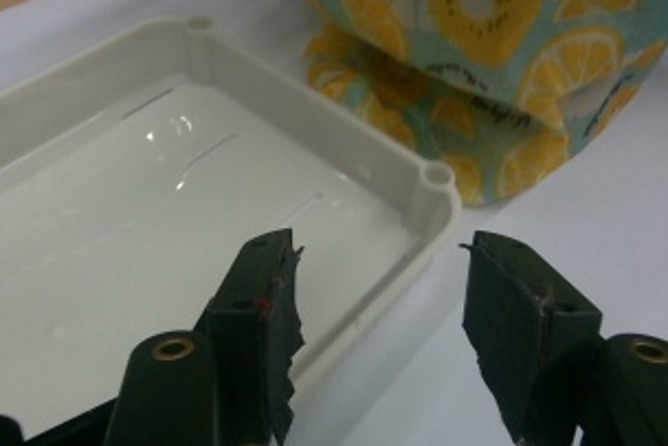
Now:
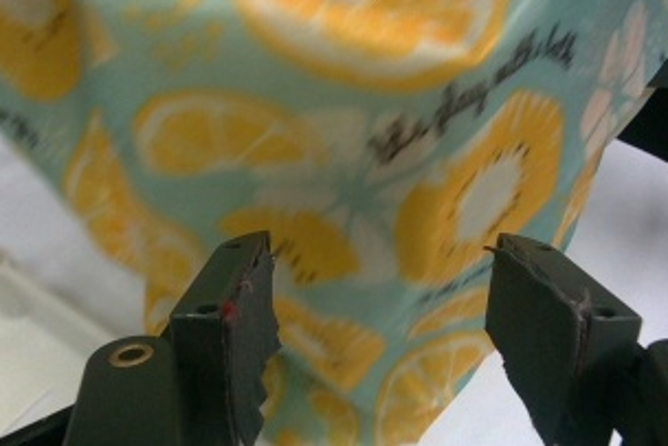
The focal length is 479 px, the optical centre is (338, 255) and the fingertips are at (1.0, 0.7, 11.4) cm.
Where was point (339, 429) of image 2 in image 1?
[465, 183]
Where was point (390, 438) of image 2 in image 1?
[512, 185]
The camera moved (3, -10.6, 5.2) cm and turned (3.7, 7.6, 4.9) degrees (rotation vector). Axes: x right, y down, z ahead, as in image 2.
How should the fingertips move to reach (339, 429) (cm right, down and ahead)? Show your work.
Match in image 1: (465, 183)
Lens distortion: small
Without the rotation = (465, 183) rotated by (-3.7, -7.6, -4.9) degrees = (393, 208)
Parallax in y = 208 - 429 = -221 px
Pixels from centre = 208 - 255 = -47 px
Depth = (focal length × move down - pixels from centre × move ahead) / parallax = (479 × (-10.6) - (-47) × 5.2) / (-221) = (-5077.4 - (-244.4)) / (-221) = -4833 / (-221) = 21.9 cm
Right of the camera = (x - centre x) × depth / focal length = (339 - 338) × 21.9 / 479 = 0.0 cm
Down from the camera = (y - centre y) × depth / focal length = (429 - 255) × 21.9 / 479 = 8.0 cm
From the fingertips = (right, down, depth) - fingertips = (0.0, 8.0, 21.9) - (1.0, 0.7, 11.4) = (-1.0, 7.3, 10.5) cm
Would the fingertips close on that exact spot? no
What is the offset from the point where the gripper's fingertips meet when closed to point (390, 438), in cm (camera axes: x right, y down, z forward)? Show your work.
Match in image 1: (512, 185)
Lens distortion: small
Without the rotation = (512, 185) rotated by (-3.7, -7.6, -4.9) degrees = (437, 207)
Parallax in y = 207 - 438 = -231 px
Pixels from centre = 207 - 255 = -48 px
Depth = (focal length × move down - pixels from centre × move ahead) / parallax = (479 × (-10.6) - (-48) × 5.2) / (-231) = (-5077.4 - (-249.6)) / (-231) = -4827.8 / (-231) = 20.9 cm
Right of the camera = (x - centre x) × depth / focal length = (390 - 338) × 20.9 / 479 = 2.3 cm
Down from the camera = (y - centre y) × depth / focal length = (438 - 255) × 20.9 / 479 = 8.0 cm
From the fingertips = (right, down, depth) - fingertips = (2.3, 8.0, 20.9) - (1.0, 0.7, 11.4) = (1.3, 7.3, 9.5) cm
Would the fingertips close on that exact spot? no
